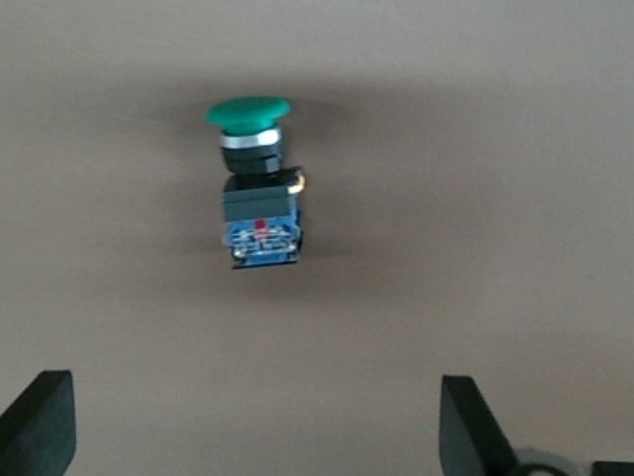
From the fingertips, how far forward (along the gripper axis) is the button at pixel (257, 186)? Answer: roughly 13 cm
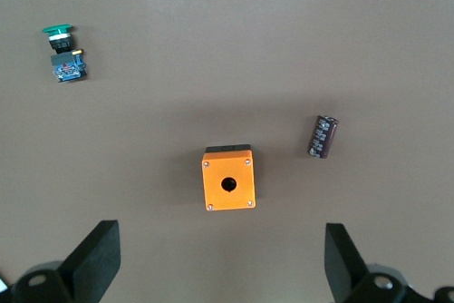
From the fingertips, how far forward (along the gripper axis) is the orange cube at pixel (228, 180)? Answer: roughly 35 cm
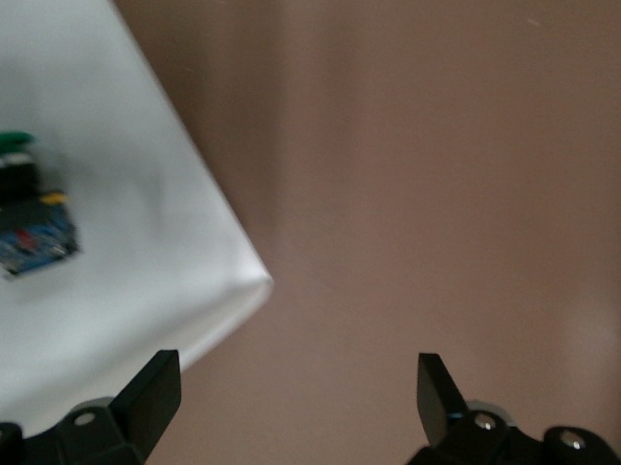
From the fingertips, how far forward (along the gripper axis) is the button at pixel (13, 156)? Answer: roughly 10 cm
